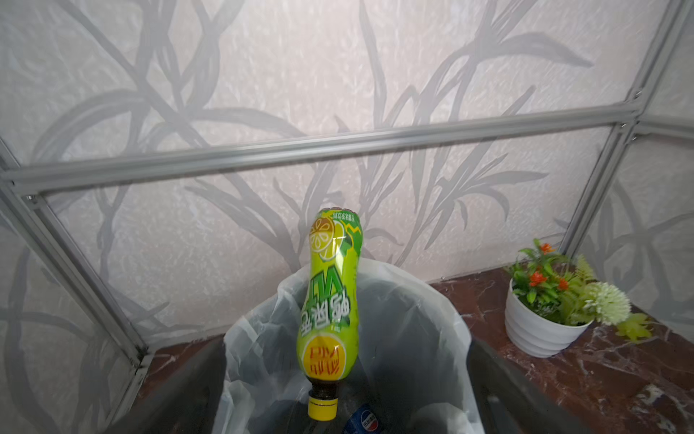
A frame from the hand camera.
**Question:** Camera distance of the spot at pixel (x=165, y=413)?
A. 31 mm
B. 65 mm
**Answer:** B

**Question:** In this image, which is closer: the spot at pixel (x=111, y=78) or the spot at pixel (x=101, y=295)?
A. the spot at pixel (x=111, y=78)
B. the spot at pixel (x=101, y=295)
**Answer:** A

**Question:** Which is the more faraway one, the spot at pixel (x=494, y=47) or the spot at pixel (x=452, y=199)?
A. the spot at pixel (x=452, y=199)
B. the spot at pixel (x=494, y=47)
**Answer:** A

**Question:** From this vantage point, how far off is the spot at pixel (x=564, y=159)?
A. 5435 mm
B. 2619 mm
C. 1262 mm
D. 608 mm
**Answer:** D

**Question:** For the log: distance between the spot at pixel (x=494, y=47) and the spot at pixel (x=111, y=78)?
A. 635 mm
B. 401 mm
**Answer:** A

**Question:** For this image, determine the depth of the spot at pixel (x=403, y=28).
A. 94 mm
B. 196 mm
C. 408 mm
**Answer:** C

